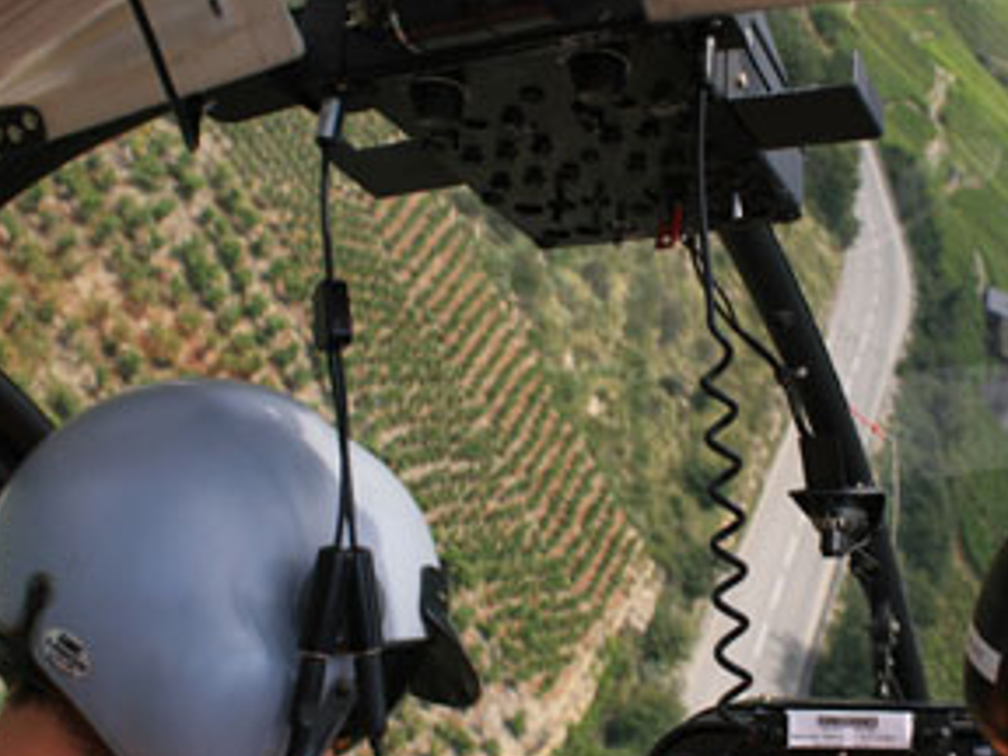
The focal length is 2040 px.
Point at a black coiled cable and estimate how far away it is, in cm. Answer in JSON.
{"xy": [719, 425], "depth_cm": 151.4}
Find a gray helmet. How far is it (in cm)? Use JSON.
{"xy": [201, 586], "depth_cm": 111.2}
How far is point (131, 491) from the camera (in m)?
1.12
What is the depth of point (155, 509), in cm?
111.8
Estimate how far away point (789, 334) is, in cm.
158.1
